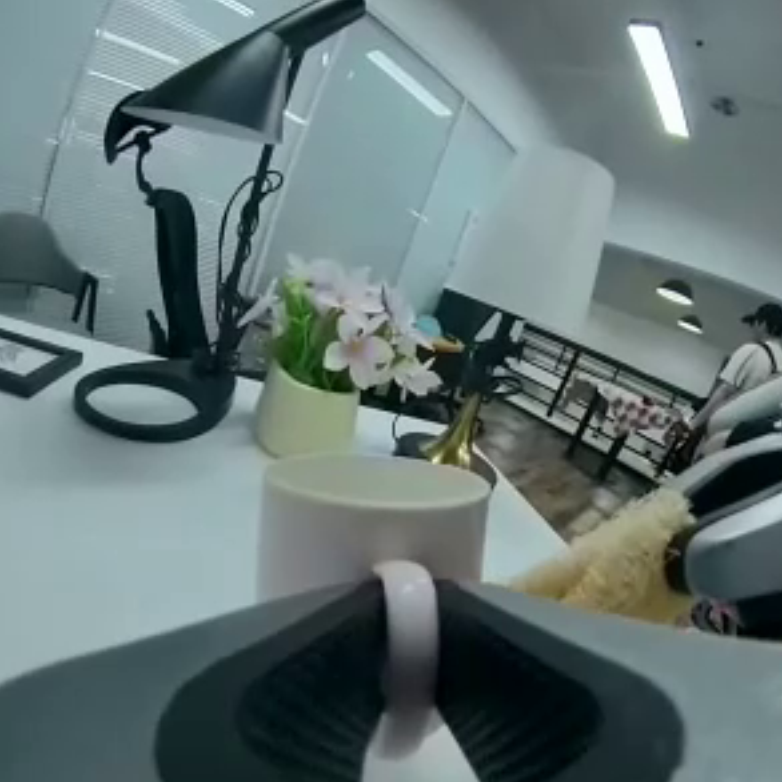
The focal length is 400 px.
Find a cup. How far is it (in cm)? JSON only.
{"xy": [337, 513], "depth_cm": 11.4}
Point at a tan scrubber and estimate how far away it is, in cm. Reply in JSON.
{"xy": [612, 572], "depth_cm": 11.5}
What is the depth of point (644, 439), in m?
2.811
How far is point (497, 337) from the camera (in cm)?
42.7
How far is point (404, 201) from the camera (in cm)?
250.0
